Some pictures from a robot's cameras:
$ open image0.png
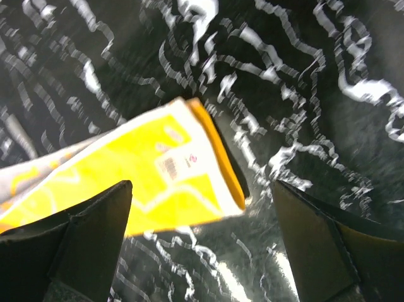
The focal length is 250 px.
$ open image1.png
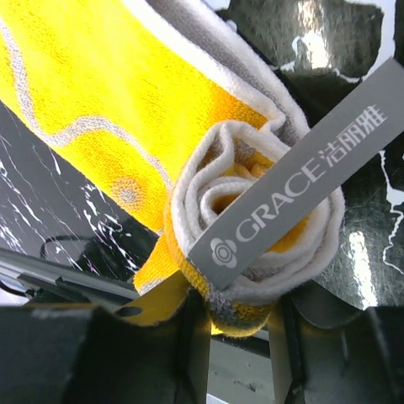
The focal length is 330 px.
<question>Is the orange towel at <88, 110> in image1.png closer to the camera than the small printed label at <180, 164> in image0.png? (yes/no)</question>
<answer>yes</answer>
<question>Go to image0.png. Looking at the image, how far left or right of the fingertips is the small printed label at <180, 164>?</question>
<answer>left: 2.0 centimetres</answer>
